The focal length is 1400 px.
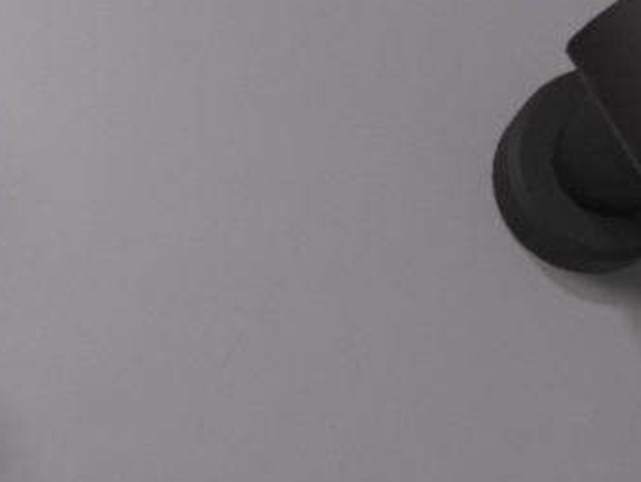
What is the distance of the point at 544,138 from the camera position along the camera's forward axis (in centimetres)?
58.9

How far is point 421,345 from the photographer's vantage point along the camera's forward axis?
59.9 cm

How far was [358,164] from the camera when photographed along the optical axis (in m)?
0.614

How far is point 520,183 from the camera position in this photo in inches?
23.01

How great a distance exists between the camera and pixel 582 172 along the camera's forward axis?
0.557 m
